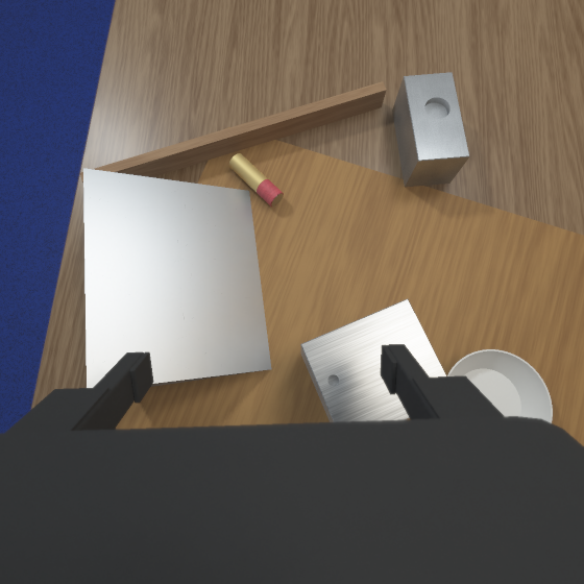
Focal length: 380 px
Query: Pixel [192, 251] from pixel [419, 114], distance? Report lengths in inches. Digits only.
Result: 7.7
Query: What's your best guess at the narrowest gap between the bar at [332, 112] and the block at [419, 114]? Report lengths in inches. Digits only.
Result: 0.4
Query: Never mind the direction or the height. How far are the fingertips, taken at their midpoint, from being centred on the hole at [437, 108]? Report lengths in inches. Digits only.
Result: 8.8
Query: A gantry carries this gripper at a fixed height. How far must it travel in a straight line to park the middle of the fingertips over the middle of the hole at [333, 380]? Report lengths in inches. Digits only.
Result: 1.3
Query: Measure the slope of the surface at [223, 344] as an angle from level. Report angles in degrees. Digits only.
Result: 30
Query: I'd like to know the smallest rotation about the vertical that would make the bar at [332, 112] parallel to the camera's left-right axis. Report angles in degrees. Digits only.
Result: 18
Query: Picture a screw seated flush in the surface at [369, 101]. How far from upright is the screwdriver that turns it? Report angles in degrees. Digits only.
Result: 90
